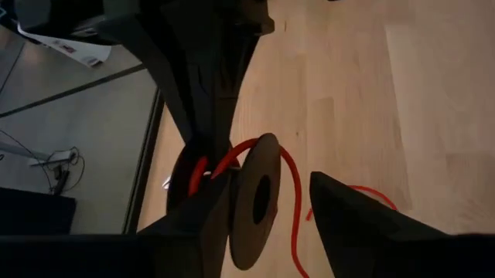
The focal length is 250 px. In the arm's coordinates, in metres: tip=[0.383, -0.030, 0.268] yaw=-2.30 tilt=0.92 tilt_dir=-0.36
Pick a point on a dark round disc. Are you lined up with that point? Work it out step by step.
Dark round disc: pixel (254, 199)
Going straight down, the gripper lands at: (345, 242)
Error right in the image ≈ -0.014 m
Error up in the image ≈ -0.003 m
Image right, in the arm's axes = (cos(yaw), sin(yaw)) = (cos(-2.30), sin(-2.30)) = (-0.666, -0.746)
Image up, in the arm's axes = (-sin(yaw), cos(yaw)) = (0.746, -0.666)
Move = error right * image right + error up * image up = -0.014 * (-0.666, -0.746) + (-0.003) * (0.746, -0.666) = (0.007, 0.012) m
Target = tip + move = (0.383, -0.030) + (0.007, 0.012) = (0.390, -0.018) m
Distance to move = sqrt(0.007^2 + 0.012^2) = 0.014 m
Lined up (within 0.02 m)? 0.014 < 0.02, so yes
